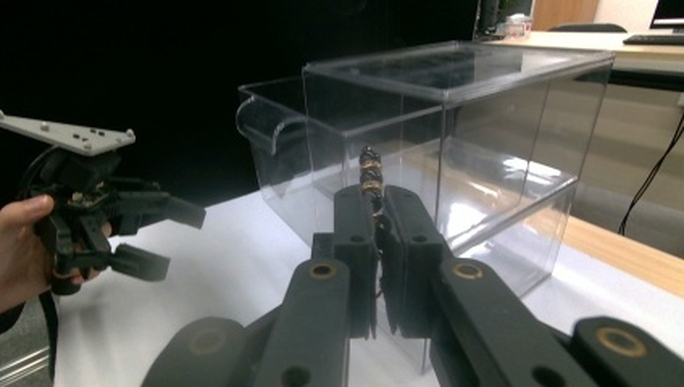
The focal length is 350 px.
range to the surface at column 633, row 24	3197 mm
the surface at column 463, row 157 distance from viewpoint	205 mm
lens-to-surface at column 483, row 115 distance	201 mm
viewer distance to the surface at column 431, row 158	193 mm
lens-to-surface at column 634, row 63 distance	1083 mm
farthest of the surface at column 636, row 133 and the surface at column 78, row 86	The surface at column 636, row 133
